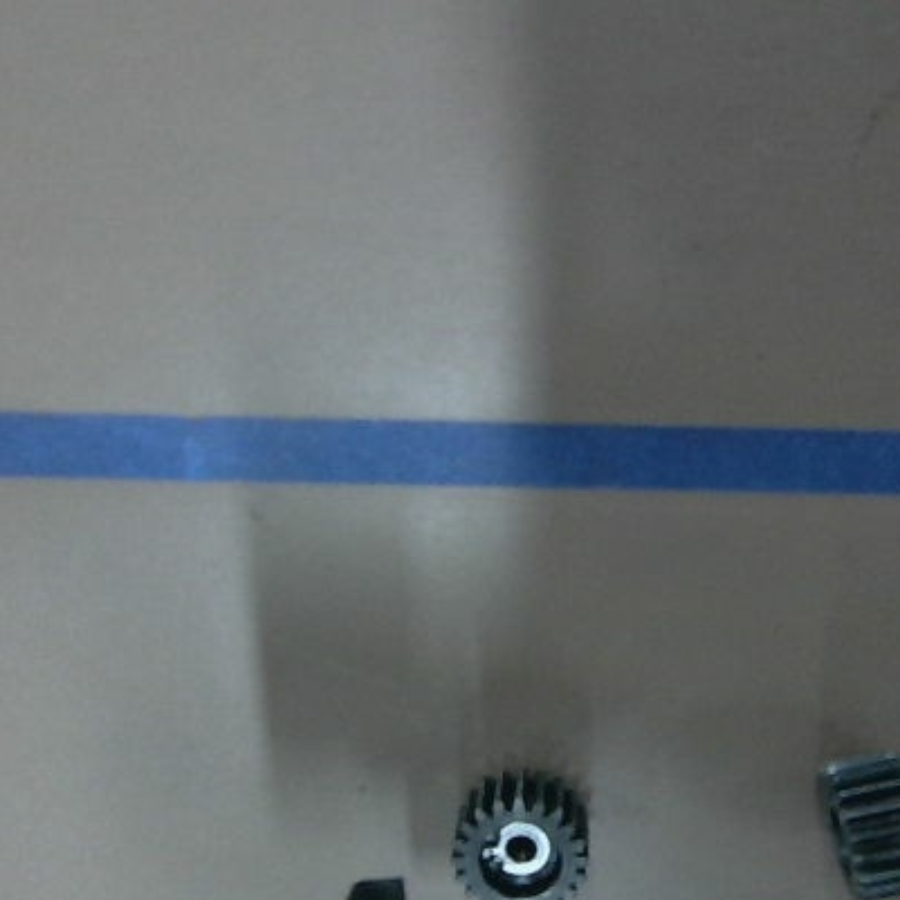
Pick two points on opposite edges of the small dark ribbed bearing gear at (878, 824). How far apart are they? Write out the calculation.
Actual size ≈ 2.3 cm
Edges: (861, 757), (897, 894)
Apparent size = √((897 - 861)² + (894 - 757)²) = 142 px
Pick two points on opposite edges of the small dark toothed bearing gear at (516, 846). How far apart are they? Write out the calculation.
Actual size ≈ 2.1 cm
Edges: (454, 846), (586, 846)
Apparent size = 586 - 454 = 132 px
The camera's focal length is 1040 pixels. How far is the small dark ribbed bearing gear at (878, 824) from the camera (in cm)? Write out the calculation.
Depth = focal length × actual size / apparent size = 1040 × 2.3 / 142 = 16.8 cm
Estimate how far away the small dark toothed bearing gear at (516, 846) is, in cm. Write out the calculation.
Depth = focal length × actual size / apparent size = 1040 × 2.1 / 132 = 16.5 cm
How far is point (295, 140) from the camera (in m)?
0.147
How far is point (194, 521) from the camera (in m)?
0.160
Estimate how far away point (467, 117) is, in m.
0.146
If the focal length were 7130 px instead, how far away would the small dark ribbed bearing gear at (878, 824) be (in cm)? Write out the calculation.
Depth = focal length × actual size / apparent size = 7130 × 2.3 / 142 = 115.5 cm
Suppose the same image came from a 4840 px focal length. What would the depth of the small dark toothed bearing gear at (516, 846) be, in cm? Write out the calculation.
Depth = focal length × actual size / apparent size = 4840 × 2.1 / 132 = 77.0 cm
